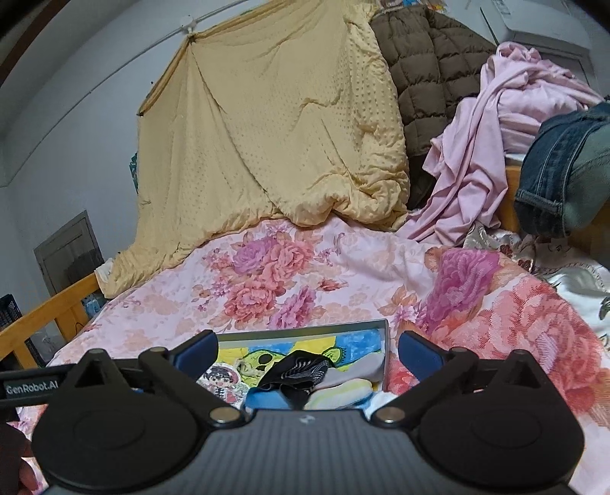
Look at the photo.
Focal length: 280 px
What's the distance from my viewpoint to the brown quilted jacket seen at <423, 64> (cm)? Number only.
54.6
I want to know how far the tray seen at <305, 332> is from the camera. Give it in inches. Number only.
16.4
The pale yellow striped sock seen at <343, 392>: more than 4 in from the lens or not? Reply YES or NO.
YES
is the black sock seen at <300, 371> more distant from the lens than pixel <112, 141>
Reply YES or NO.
NO
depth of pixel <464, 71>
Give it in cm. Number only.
56.1
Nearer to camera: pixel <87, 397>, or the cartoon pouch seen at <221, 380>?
pixel <87, 397>
